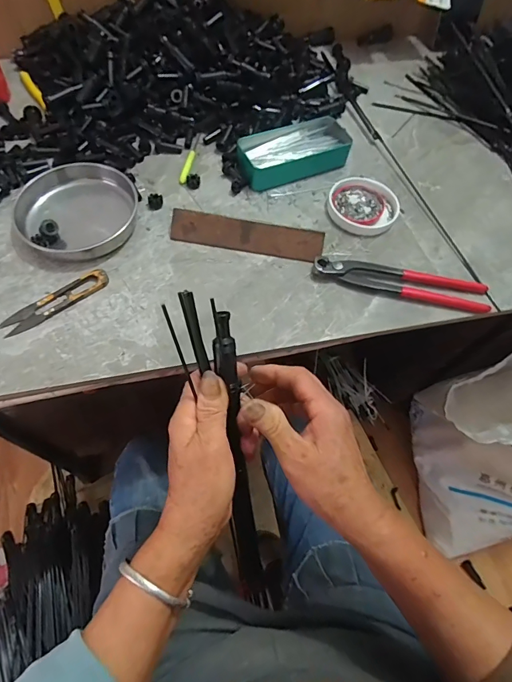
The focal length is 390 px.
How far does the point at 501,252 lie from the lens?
1.686 ft

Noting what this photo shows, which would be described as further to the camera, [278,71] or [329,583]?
[278,71]

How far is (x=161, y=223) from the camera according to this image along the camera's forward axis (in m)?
0.485

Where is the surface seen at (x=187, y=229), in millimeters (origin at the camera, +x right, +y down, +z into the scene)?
(-83, -134, 463)

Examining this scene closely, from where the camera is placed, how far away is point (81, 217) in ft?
1.544

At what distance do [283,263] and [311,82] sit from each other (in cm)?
35.7

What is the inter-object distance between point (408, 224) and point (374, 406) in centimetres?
75.4

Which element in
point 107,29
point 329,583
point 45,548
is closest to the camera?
point 329,583

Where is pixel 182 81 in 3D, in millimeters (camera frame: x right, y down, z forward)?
(-110, -389, 570)

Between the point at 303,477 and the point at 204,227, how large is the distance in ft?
1.010

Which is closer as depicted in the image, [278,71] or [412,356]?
[278,71]

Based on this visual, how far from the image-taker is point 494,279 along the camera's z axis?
47.9cm

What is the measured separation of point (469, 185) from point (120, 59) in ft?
1.785

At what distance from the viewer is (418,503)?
3.648ft

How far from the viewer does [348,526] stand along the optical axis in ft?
0.944

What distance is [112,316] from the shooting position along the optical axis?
16.29 inches

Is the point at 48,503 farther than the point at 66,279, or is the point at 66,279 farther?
the point at 48,503

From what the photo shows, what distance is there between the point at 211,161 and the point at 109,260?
0.708ft

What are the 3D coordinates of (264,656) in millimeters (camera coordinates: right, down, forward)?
(7, 295, 377)

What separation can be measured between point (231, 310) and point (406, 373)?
2.196 ft

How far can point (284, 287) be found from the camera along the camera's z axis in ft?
1.483

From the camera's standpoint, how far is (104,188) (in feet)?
1.570

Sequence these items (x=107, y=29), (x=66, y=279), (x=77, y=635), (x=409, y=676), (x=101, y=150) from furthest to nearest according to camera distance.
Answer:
(x=107, y=29), (x=101, y=150), (x=66, y=279), (x=409, y=676), (x=77, y=635)
